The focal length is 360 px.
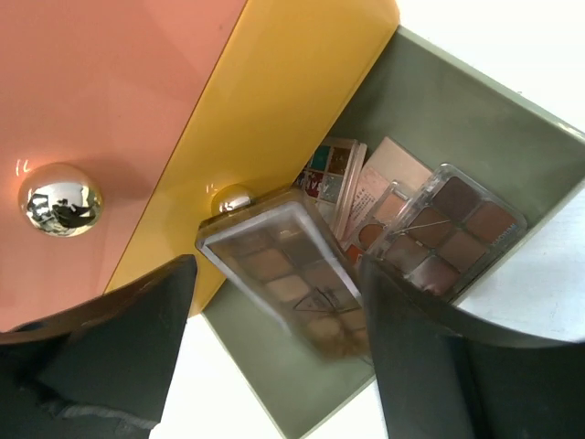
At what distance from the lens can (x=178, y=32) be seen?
0.343ft

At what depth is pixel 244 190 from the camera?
0.542 feet

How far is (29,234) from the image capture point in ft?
0.405

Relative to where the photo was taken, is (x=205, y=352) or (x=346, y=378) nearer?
(x=346, y=378)

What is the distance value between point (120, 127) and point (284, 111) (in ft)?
0.217

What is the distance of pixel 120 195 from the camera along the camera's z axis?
13.2cm

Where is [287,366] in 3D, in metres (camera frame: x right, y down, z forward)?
(-0.004, 0.095, 0.239)

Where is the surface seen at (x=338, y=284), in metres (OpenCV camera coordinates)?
(0.021, 0.028, 0.167)

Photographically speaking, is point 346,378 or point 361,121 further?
point 361,121

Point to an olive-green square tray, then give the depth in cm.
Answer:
(439, 101), 17.9 cm

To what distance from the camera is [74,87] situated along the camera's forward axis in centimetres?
9.9

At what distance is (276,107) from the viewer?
0.482ft

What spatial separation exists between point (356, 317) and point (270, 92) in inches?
4.49

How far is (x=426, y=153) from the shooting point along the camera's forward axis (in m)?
0.206

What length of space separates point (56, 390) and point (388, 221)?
18.0 centimetres

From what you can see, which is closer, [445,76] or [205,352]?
[445,76]

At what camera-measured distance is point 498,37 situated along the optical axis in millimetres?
220

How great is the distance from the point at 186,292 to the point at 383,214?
5.00 inches
